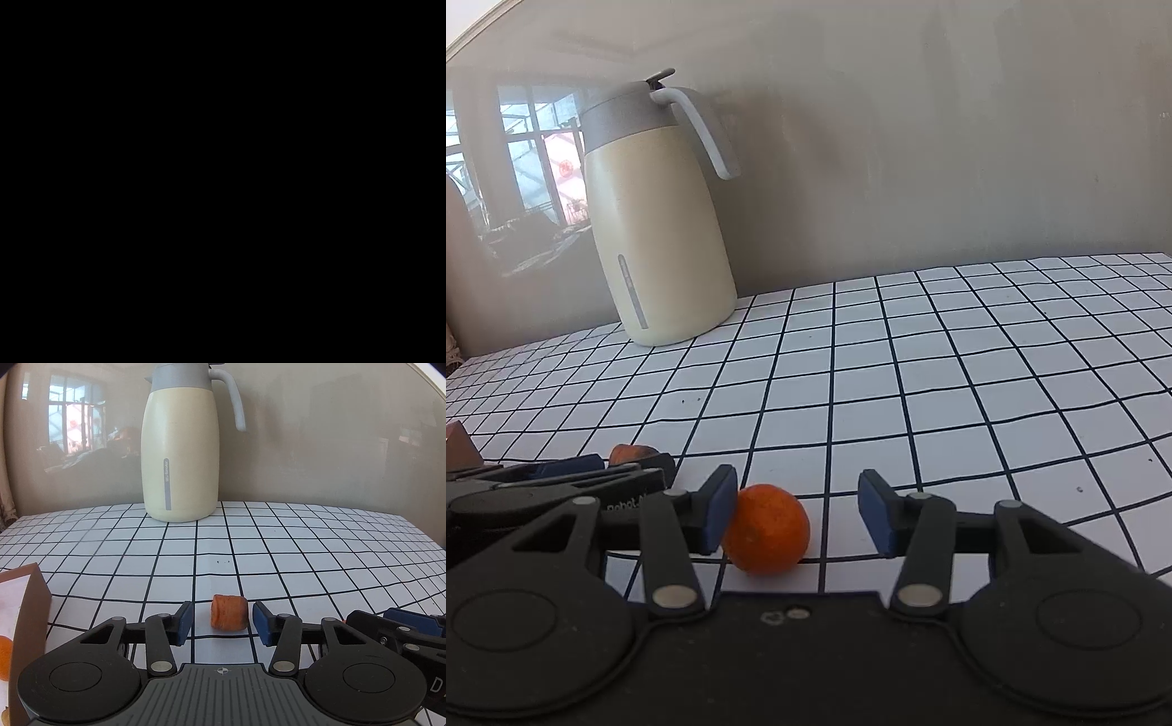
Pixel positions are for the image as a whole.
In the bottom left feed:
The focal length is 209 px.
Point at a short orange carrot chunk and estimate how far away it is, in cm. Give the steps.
Position in the image: (229, 612)
Endpoints: (210, 612), (248, 612)
Size in the image = 248 - 210 = 38 px
Actual size ≈ 2.8 cm
Distance = focal length * actual size / size in the image = 209 * 2.8 / 38 = 15.4 cm
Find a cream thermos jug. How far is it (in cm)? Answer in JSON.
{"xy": [181, 444], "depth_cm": 26.2}
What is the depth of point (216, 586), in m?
0.21
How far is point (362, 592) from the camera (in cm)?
20.2
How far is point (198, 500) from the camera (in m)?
0.32
